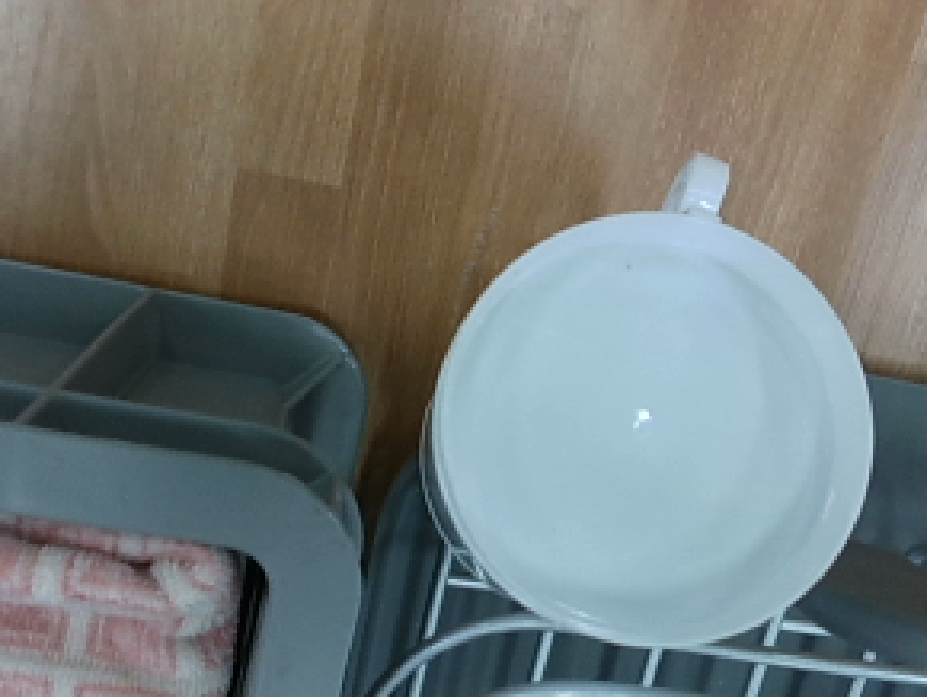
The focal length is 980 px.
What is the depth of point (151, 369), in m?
0.247
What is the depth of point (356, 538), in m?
0.174
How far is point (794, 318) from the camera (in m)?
0.154
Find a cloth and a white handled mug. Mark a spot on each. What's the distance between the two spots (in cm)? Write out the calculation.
Cloth: at (126, 589), depth ≈ 16.0 cm
White handled mug: at (647, 452), depth ≈ 15.5 cm
Offset in the image plane ≈ 8.7 cm
Depth offset = 16.0 - 15.5 = 0.5 cm
Straight-line distance = sqrt(offset in the image plane^2 + depth offset^2) = sqrt(8.7^2 + 0.5^2) = 8.7 cm
